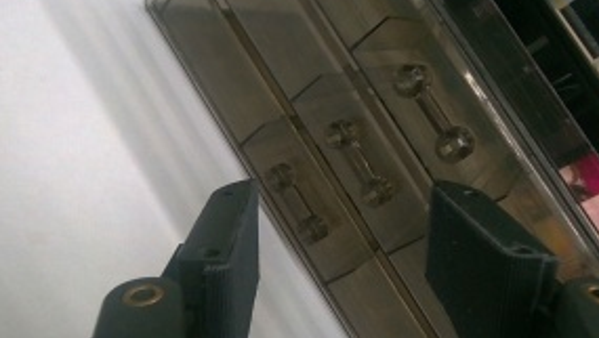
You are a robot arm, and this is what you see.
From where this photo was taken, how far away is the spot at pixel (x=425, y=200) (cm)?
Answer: 16.2 cm
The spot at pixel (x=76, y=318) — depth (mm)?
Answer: 125 mm
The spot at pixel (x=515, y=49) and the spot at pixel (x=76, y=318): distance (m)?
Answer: 0.248 m
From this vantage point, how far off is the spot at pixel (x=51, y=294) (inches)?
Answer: 4.9 in
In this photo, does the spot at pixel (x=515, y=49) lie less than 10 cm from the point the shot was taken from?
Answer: no
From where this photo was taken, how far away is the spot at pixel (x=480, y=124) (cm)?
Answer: 14.7 cm
